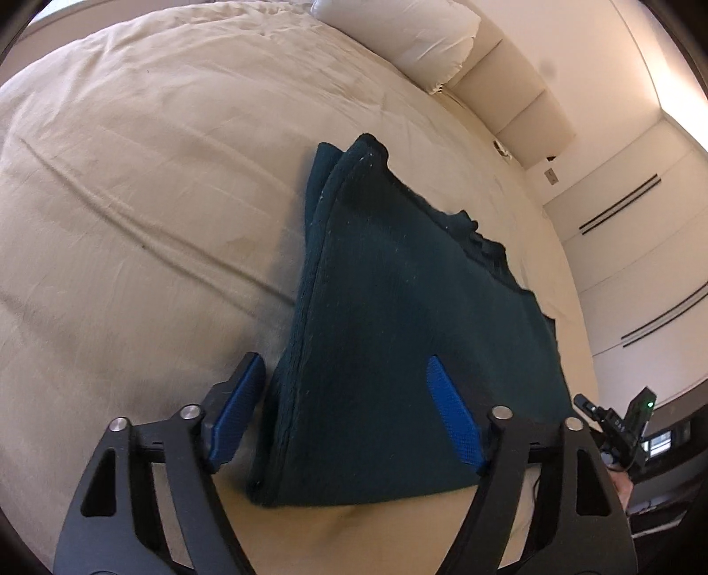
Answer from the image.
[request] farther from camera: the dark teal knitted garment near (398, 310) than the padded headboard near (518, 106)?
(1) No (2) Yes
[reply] 1
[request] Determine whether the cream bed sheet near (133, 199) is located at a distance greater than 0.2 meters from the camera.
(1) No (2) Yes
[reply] 1
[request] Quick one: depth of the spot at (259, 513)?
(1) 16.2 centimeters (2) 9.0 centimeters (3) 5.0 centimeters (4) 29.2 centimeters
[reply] 2
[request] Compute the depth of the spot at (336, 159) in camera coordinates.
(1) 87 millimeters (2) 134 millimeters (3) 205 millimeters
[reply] 3
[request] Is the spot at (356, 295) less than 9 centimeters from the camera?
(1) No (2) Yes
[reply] 1
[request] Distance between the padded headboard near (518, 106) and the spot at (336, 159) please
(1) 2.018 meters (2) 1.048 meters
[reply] 1
